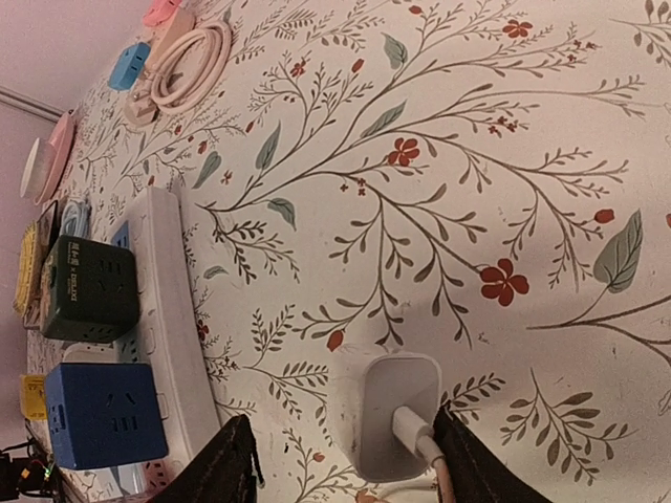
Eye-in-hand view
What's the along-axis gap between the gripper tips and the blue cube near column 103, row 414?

3.6 cm

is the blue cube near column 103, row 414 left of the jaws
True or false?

True

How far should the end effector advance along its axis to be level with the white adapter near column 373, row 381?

0.9 cm

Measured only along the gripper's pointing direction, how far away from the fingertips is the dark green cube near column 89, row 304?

8.3 cm

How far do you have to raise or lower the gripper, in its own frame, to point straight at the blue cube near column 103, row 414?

Down: 5.6 cm

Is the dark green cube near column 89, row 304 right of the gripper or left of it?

Left

